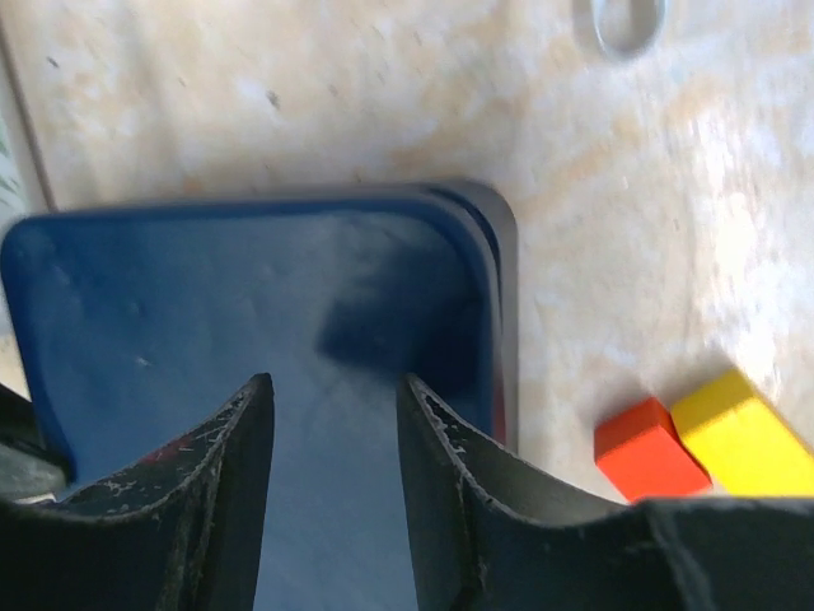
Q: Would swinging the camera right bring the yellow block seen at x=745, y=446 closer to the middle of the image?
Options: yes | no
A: yes
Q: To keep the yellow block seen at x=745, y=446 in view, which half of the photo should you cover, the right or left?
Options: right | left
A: left
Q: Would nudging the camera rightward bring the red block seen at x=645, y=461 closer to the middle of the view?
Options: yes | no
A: yes
